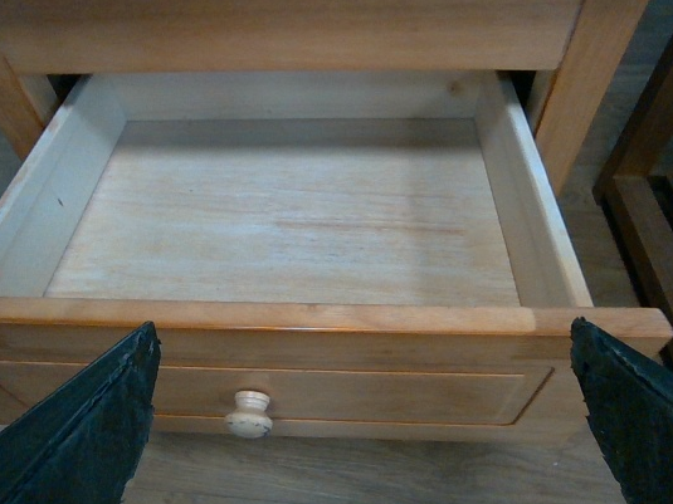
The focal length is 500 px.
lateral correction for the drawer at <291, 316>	left
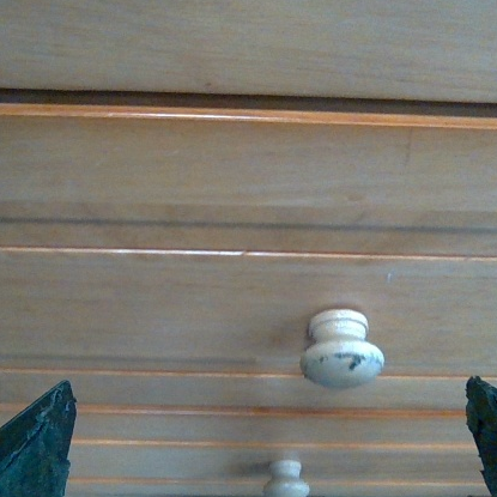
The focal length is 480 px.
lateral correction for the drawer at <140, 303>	left
